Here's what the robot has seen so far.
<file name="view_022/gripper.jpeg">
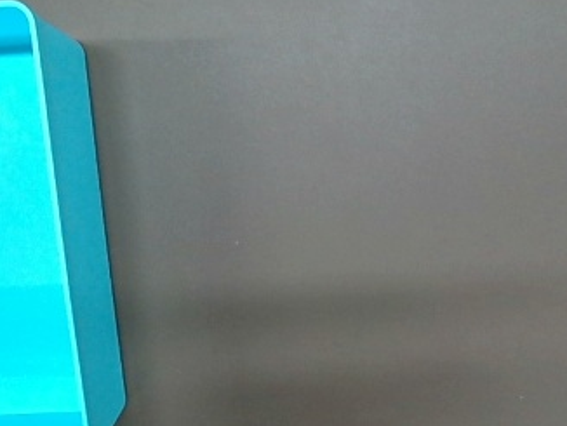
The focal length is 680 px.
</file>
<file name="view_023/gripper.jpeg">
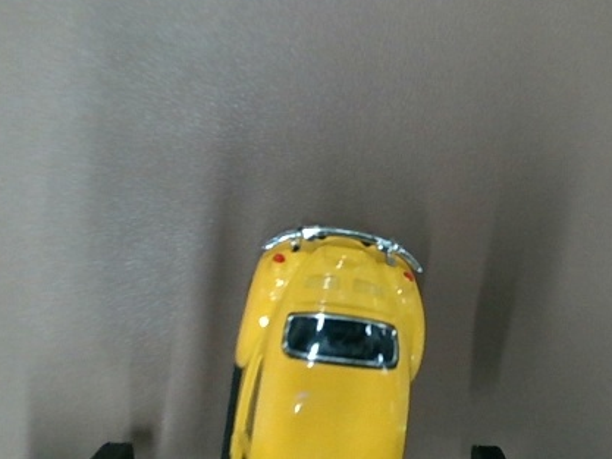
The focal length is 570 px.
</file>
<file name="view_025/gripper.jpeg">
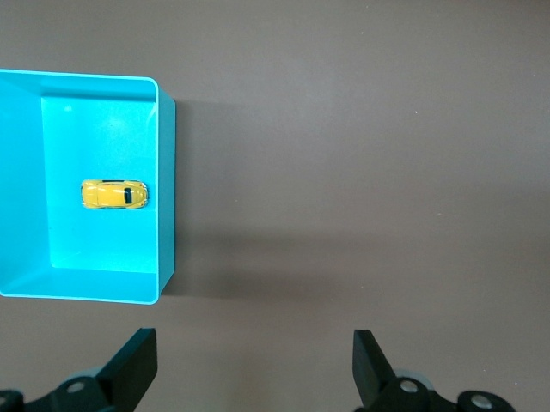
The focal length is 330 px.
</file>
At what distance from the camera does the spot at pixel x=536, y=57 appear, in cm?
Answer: approx. 52.5 centimeters
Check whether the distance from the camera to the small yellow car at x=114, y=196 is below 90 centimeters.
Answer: yes
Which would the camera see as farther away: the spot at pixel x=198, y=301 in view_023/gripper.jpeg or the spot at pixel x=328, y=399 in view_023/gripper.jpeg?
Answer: the spot at pixel x=198, y=301 in view_023/gripper.jpeg
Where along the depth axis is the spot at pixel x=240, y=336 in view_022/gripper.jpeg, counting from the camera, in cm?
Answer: approx. 55.5 centimeters
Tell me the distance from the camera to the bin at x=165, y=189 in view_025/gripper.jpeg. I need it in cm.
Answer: approx. 50.4 centimeters
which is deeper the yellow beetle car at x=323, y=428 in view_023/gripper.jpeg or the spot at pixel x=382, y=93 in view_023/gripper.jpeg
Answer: the spot at pixel x=382, y=93 in view_023/gripper.jpeg
